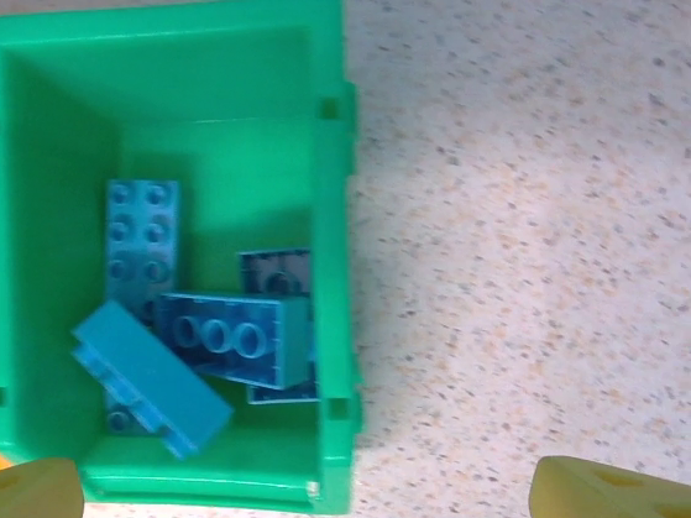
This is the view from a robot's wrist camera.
the green container located at column 333, row 186 up/down offset (gripper frame): up: 4.0cm
the green container located at column 333, row 186 depth: 14.3cm
lateral move to align with the green container located at column 333, row 186: right: 0.9cm
